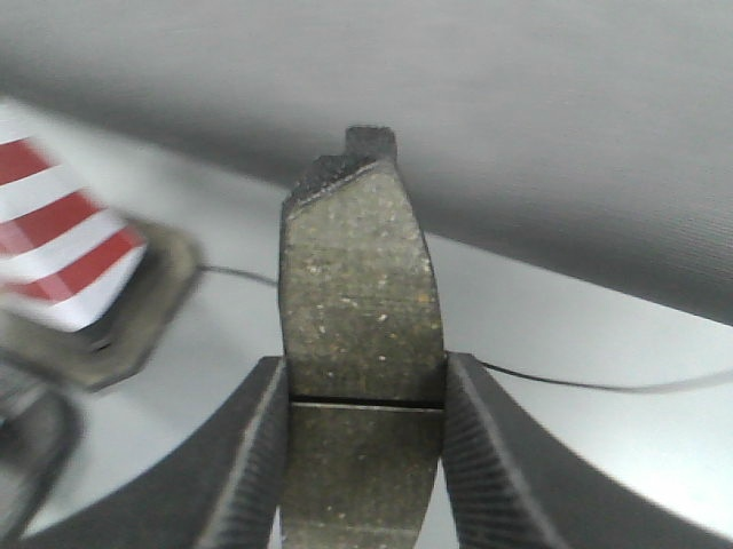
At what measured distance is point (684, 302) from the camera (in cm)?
37.0

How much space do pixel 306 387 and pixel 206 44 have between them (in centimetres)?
38.4

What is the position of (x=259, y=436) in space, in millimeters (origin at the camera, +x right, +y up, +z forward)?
(-17, -29, 91)

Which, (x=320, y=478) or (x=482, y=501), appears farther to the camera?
(x=320, y=478)

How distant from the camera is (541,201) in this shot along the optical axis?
373mm

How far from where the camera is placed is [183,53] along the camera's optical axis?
437 mm

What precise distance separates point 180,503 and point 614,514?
0.05m

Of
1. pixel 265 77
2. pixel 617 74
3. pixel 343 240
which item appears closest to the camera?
pixel 343 240

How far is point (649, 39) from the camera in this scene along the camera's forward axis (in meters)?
0.41

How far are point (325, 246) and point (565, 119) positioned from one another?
0.32 metres

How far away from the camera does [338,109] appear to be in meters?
0.41

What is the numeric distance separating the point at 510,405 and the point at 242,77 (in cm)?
38.9

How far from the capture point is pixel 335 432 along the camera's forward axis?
12.1 centimetres

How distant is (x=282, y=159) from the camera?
431mm

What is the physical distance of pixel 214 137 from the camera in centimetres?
44.1

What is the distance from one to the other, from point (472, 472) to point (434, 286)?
3.7cm

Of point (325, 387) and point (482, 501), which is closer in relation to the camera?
point (482, 501)

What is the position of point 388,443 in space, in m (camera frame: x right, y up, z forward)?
(0.005, -0.040, 0.121)

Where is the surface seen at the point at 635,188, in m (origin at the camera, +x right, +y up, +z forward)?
(0.173, 0.044, 0.368)

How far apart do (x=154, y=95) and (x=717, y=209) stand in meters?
0.41

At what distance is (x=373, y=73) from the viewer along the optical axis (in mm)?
411

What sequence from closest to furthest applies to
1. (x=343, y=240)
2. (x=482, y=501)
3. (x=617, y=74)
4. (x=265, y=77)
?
(x=482, y=501) < (x=343, y=240) < (x=617, y=74) < (x=265, y=77)
